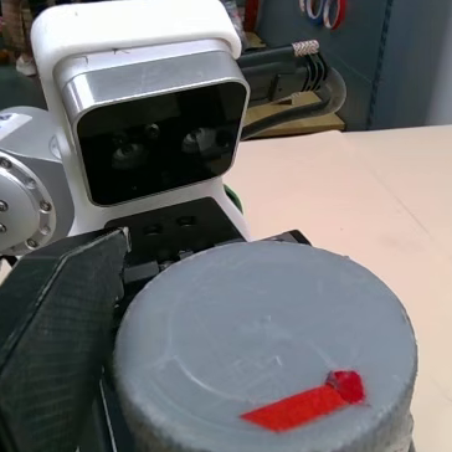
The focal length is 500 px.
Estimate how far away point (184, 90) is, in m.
0.107
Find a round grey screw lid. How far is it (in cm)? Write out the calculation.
Location: (265, 365)
Edge pixels: (116, 371), (415, 371)
Size in the image = 415 - 116 = 299 px
Actual size ≈ 4.4 cm
Depth = focal length × actual size / size in the image = 500 × 4.4 / 299 = 7.4 cm
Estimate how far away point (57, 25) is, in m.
0.105
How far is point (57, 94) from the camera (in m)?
0.107
